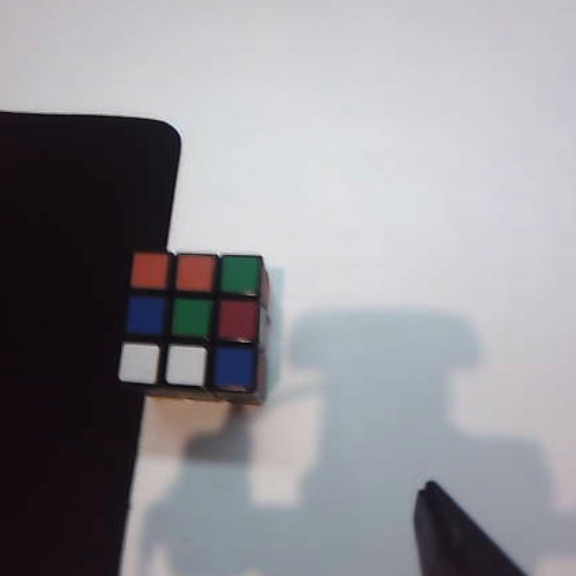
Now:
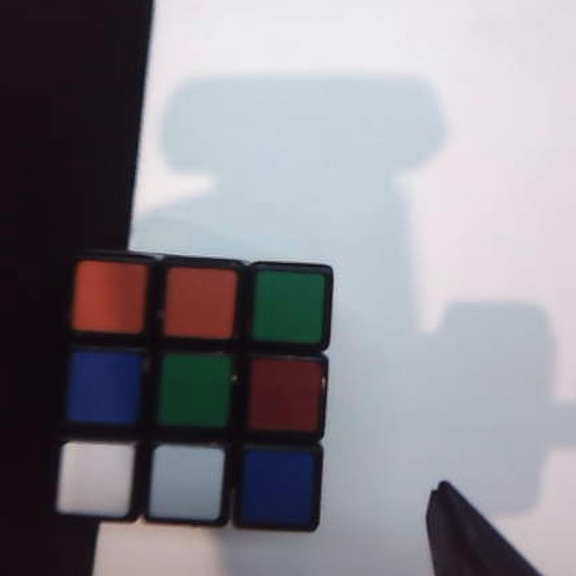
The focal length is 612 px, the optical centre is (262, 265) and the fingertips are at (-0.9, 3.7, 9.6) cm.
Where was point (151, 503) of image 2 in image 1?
[167, 376]
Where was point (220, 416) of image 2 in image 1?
[204, 330]
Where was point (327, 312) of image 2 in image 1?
[259, 278]
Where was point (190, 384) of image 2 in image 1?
[189, 314]
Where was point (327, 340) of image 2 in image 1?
[260, 293]
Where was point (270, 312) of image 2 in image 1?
[230, 277]
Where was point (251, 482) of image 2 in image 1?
[220, 366]
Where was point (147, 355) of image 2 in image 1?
[167, 299]
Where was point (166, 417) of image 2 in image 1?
[176, 331]
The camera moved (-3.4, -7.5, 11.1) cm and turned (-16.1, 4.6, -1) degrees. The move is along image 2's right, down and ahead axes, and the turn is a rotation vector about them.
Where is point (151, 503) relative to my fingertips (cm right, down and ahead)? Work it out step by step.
Same point in image 1: (167, 376)
Lens distortion: small
With the camera's turn undone = (167, 376) rotated by (16.1, -4.6, 1) degrees = (116, 201)
Shift in y = 201 - 503 = -302 px
Pixels from centre = 201 - 265 = -64 px
Depth = (focal length * move down - pixels from centre * move ahead) / shift = (612 * (-7.5) - (-64) * 11.1) / (-302) = (-4590 - (-710.4)) / (-302) = -3879.6 / (-302) = 12.8 cm
Right of the camera = (x - centre x) * depth / focal length = (151 - 262) * 12.8 / 612 = -2.3 cm
Down from the camera = (y - centre y) * depth / focal length = (503 - 265) * 12.8 / 612 = 5.0 cm
Offset = (right, down, depth) - fingertips = (-2.3, 5.0, 12.8) - (-0.9, 3.7, 9.6) = (-1.4, 1.3, 3.2) cm
Between the fingers? no
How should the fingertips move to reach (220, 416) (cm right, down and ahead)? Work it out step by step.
Same point in image 1: (204, 330)
Lens distortion: small
With the camera's turn undone = (204, 330) rotated by (16.1, -4.6, 1) degrees = (153, 155)
Shift in y = 155 - 416 = -261 px
Pixels from centre = 155 - 265 = -110 px
Depth = (focal length * move down - pixels from centre * move ahead) / shift = (612 * (-7.5) - (-110) * 11.1) / (-261) = (-4590 - (-1221)) / (-261) = -3369 / (-261) = 12.9 cm
Right of the camera = (x - centre x) * depth / focal length = (220 - 262) * 12.9 / 612 = -0.9 cm
Down from the camera = (y - centre y) * depth / focal length = (416 - 265) * 12.9 / 612 = 3.2 cm
Offset = (right, down, depth) - fingertips = (-0.9, 3.2, 12.9) - (-0.9, 3.7, 9.6) = (0.0, -0.5, 3.3) cm
Between the fingers? no
